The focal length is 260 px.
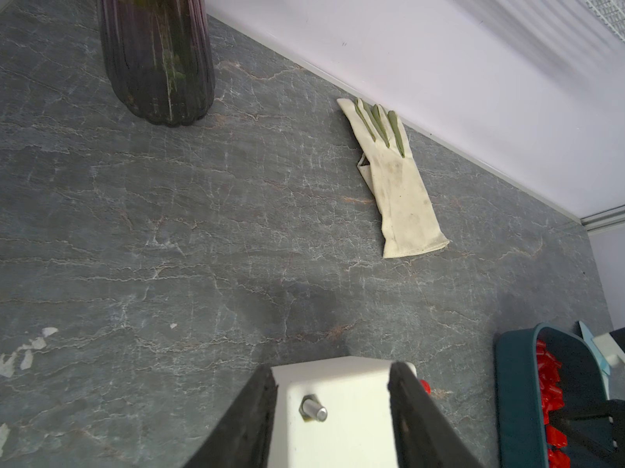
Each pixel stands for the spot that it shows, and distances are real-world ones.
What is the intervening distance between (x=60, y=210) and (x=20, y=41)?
0.583 feet

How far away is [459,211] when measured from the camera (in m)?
0.460

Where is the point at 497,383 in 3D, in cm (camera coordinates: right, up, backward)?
(27.2, -20.5, -37.2)

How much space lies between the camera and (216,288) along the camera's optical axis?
0.911 ft

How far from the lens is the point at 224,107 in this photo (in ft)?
1.129

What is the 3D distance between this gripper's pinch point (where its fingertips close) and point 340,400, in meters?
0.104

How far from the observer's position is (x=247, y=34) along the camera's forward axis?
398mm

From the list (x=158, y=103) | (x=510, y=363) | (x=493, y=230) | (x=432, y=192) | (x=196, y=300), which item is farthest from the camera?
(x=493, y=230)

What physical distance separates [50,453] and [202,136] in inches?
11.41

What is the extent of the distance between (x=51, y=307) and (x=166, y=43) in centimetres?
23.6

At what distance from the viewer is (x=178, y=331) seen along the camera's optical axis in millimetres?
255

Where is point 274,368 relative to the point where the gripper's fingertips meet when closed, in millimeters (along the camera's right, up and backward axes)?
(-41, -71, -159)

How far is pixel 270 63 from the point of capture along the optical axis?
1.300ft

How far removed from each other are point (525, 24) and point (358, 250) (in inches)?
15.08

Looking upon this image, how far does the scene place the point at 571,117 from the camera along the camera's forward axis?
17.65 inches

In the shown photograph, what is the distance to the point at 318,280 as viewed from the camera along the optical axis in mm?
321

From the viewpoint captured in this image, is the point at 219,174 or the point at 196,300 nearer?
the point at 196,300

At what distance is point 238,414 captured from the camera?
7.2cm

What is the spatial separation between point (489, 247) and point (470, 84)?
269 mm

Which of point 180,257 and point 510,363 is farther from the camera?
point 510,363

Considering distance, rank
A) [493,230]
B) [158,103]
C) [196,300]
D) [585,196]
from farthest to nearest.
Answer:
1. [585,196]
2. [493,230]
3. [158,103]
4. [196,300]

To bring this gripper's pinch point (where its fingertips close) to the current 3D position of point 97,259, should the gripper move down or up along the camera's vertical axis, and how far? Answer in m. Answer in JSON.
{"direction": "up", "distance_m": 0.028}

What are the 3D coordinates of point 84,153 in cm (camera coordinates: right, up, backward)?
(-22.2, 7.4, -27.1)

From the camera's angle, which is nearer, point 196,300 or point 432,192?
point 196,300

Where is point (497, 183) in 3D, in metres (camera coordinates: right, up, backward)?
(0.395, 0.101, -0.537)

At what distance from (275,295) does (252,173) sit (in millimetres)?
142

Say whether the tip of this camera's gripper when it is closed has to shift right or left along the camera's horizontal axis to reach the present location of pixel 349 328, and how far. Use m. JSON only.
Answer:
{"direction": "right", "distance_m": 0.040}
